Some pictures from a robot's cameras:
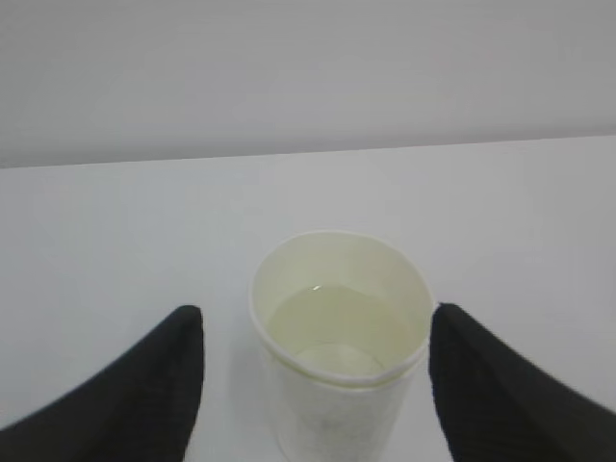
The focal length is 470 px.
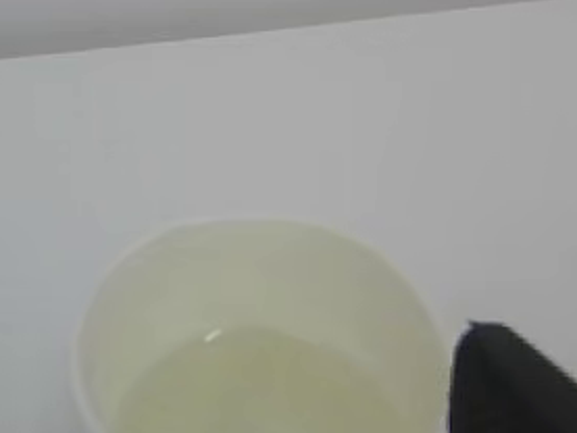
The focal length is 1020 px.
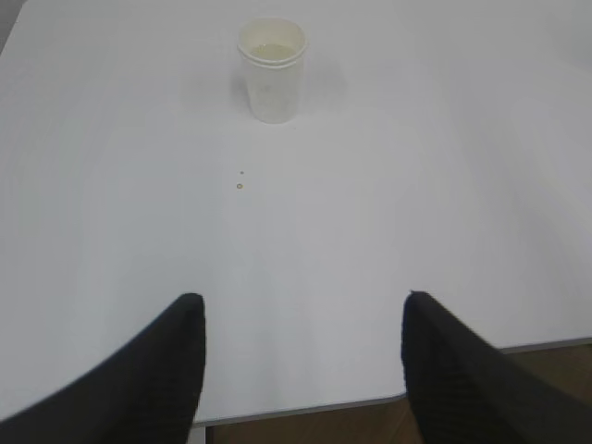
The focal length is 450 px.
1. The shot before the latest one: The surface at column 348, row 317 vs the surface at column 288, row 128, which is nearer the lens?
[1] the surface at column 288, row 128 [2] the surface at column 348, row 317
2
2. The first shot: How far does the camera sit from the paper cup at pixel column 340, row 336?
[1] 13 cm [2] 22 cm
2
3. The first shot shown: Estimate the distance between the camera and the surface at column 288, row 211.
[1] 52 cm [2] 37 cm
2
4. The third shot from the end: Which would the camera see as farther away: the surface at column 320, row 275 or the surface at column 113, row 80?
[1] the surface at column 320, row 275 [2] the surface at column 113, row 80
2
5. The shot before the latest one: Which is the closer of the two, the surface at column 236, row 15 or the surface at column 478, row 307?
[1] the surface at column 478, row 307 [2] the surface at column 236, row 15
1
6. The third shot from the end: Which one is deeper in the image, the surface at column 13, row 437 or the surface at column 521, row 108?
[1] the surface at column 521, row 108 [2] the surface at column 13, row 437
1
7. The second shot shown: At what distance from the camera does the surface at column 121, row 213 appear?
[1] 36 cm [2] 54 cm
1
